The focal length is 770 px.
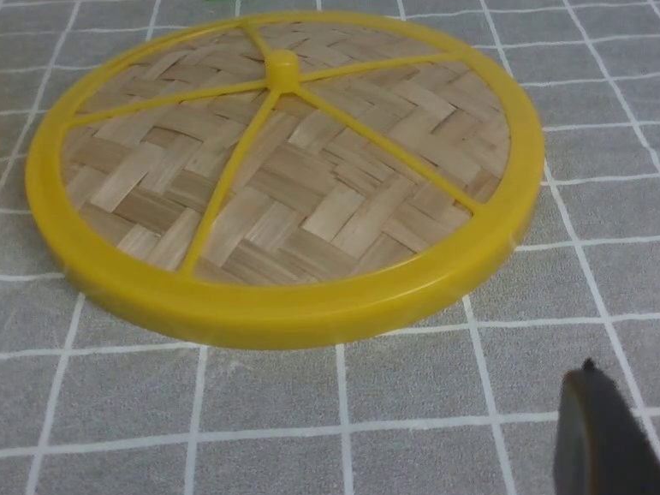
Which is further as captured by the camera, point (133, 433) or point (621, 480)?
point (133, 433)

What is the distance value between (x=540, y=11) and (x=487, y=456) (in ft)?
0.974

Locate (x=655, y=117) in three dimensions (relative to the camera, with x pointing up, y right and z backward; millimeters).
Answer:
(62, 155, -368)

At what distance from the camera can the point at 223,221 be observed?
292 millimetres

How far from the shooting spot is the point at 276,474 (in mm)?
241

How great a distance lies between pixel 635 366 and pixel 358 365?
95mm

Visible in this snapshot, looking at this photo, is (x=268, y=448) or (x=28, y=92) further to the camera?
(x=28, y=92)

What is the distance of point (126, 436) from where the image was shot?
0.833ft

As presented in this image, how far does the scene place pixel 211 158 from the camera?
0.311 meters

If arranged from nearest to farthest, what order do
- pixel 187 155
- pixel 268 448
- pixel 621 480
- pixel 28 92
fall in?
pixel 621 480 < pixel 268 448 < pixel 187 155 < pixel 28 92

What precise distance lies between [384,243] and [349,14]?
0.186 meters

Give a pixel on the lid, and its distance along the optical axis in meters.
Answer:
[292, 175], 0.302 meters

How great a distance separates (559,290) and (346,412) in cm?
9.6

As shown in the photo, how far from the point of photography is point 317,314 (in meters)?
0.267

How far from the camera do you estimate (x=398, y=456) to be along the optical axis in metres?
0.244

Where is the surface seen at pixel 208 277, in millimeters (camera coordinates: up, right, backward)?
(-11, -43, -278)

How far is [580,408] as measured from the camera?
98 millimetres

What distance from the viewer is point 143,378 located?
0.888ft
